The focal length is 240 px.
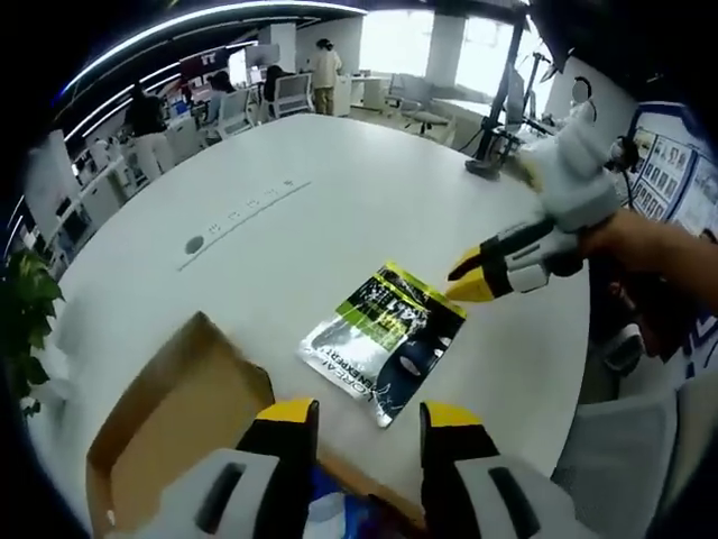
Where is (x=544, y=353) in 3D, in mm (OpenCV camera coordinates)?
(228, 78, 239)

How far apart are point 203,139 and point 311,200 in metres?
2.522

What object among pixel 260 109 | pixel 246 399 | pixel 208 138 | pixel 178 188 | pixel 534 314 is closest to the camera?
pixel 246 399

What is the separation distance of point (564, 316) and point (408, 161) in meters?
0.463

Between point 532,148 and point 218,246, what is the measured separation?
405mm

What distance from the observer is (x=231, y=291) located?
264 mm

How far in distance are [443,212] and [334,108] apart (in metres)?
3.433

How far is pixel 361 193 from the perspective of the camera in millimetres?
393

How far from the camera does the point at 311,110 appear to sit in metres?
2.205

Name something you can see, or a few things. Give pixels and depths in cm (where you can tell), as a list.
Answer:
- open cardboard box [180, 421]
- white table [337, 202]: 37.3 cm

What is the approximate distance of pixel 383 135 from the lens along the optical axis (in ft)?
1.987

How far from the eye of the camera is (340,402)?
203 millimetres

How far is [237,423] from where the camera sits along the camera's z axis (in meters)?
0.175

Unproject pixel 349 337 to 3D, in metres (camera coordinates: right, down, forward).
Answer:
(-0.021, 0.046, 0.241)

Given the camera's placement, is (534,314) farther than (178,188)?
No

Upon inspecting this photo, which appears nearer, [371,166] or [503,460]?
[503,460]

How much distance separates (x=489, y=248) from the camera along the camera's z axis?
0.668ft

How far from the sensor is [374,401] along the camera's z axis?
8.08 inches
